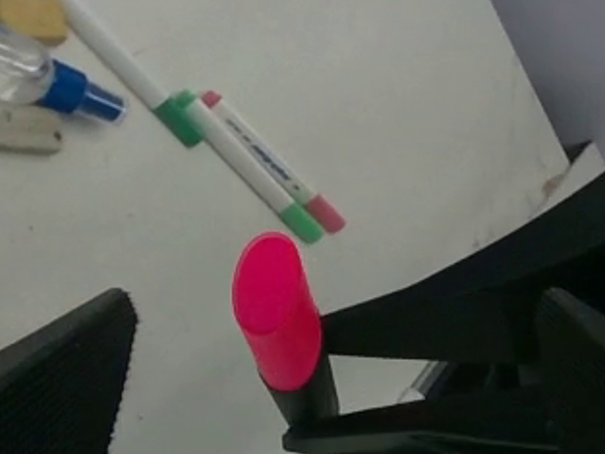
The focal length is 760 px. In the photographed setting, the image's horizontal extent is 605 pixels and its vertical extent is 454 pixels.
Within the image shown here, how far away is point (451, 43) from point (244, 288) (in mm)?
511

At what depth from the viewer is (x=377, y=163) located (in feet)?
1.772

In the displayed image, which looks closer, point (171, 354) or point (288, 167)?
point (171, 354)

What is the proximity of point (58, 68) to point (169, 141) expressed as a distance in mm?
79

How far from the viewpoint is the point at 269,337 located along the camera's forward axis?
176 millimetres

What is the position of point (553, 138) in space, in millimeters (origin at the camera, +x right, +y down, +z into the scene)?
(249, -88, 725)

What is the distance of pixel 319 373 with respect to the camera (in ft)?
0.641

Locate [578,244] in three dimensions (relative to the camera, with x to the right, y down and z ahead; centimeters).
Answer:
(7.0, 0.4, 18.7)

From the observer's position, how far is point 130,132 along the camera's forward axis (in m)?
0.411

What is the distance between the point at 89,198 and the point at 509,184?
39.1 cm

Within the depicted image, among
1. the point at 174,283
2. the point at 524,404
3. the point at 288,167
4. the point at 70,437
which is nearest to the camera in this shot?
the point at 70,437

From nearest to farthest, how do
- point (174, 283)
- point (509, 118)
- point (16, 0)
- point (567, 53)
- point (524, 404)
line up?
point (524, 404)
point (16, 0)
point (174, 283)
point (509, 118)
point (567, 53)

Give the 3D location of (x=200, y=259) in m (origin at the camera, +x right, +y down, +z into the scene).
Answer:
(-0.056, 0.018, 0.423)

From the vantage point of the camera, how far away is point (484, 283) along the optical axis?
0.202 m

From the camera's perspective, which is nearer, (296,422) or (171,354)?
(296,422)

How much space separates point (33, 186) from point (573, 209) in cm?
26.6

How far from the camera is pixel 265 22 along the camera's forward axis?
496 mm

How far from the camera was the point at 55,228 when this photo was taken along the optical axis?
0.372 metres

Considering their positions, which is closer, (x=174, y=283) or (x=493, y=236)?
(x=174, y=283)

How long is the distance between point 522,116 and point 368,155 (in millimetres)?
231

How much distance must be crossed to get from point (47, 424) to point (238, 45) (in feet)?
1.286

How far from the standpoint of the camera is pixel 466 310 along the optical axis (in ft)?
0.686

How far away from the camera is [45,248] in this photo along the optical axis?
0.367 m
